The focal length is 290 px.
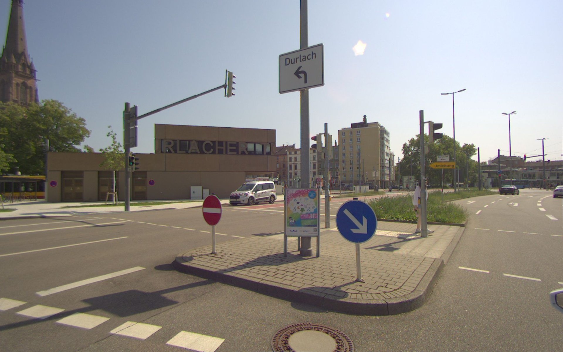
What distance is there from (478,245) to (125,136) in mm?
17761

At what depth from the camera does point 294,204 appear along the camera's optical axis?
5497 mm

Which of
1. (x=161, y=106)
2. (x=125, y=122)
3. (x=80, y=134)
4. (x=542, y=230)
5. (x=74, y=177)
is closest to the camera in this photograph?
(x=542, y=230)

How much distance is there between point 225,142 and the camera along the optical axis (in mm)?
31790

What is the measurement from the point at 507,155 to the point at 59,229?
197ft

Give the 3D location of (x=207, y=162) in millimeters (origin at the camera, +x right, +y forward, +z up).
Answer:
(-8193, 30990, 1633)

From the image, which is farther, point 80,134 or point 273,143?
point 80,134

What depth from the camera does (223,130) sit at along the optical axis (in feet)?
104

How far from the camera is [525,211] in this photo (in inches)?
616

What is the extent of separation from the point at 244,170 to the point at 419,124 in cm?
2522

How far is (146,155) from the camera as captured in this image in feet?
95.8

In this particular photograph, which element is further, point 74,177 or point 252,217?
point 74,177

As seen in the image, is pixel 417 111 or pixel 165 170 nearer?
pixel 417 111

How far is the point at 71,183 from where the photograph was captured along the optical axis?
27.5 meters

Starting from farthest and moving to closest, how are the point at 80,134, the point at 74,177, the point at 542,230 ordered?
1. the point at 80,134
2. the point at 74,177
3. the point at 542,230

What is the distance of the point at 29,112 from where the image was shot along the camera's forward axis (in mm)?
61279

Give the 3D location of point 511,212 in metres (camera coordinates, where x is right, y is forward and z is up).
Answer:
(11.85, 14.99, -1.71)

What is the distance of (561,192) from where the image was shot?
34.8 metres

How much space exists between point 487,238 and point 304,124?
6182 millimetres

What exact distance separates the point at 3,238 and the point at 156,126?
23.6 meters

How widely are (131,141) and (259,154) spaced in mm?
16730

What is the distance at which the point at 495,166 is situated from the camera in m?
49.8

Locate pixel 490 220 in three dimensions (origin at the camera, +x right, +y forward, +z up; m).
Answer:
(8.44, 11.77, -1.66)
